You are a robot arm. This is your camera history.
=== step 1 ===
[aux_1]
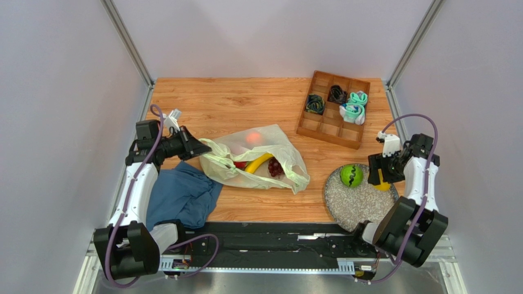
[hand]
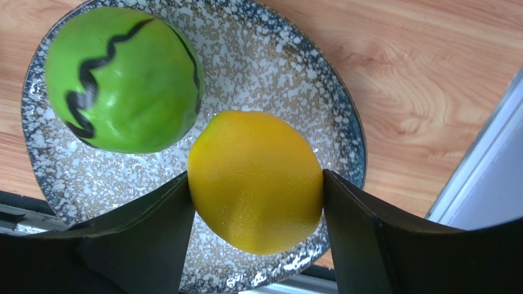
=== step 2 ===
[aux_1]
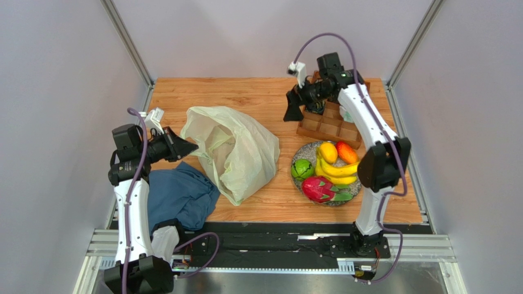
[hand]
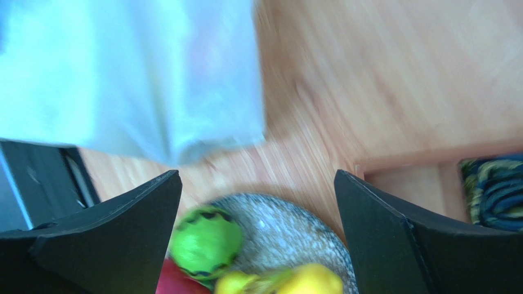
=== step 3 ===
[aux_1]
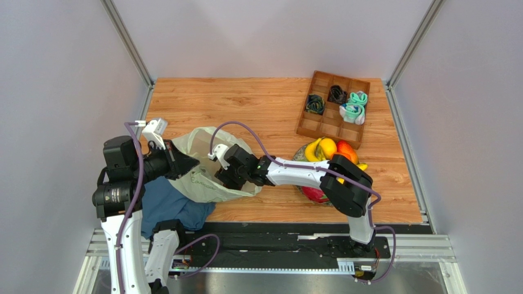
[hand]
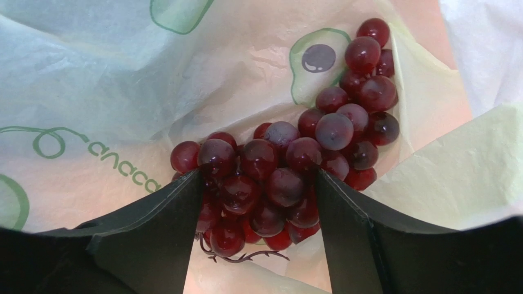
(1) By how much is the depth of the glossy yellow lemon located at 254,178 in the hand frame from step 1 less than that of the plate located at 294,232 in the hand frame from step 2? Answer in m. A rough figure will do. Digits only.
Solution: 0.21
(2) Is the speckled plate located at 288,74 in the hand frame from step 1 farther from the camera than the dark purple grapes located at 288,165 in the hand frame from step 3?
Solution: yes
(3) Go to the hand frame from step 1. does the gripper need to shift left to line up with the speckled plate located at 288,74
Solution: no
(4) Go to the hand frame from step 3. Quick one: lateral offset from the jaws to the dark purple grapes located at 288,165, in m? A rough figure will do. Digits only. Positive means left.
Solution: -0.02
